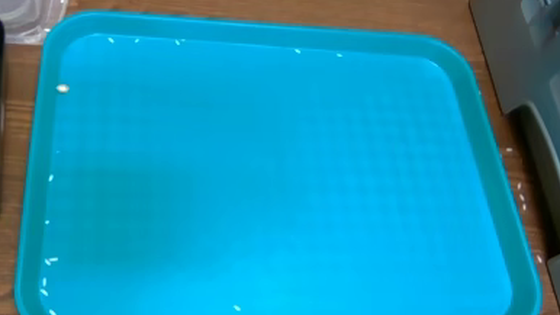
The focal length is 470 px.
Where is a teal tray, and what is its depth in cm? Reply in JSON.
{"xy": [269, 211], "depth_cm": 39.1}
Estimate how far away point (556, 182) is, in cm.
41.1
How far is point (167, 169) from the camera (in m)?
0.392
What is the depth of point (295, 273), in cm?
37.3
